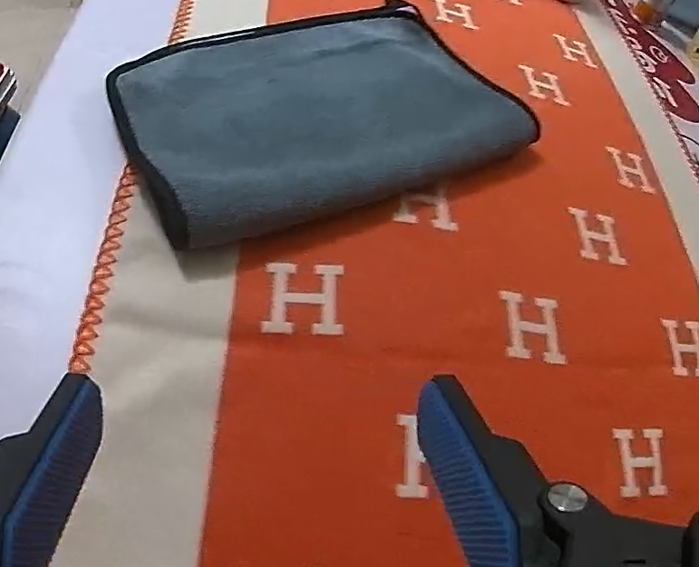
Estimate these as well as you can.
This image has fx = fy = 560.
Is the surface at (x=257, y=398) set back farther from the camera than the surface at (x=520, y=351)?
No
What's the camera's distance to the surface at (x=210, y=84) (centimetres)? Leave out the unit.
37.6
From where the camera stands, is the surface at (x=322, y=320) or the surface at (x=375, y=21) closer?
surface at (x=322, y=320)
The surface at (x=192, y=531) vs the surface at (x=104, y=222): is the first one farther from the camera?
No
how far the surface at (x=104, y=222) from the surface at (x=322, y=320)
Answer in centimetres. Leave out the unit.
14.4
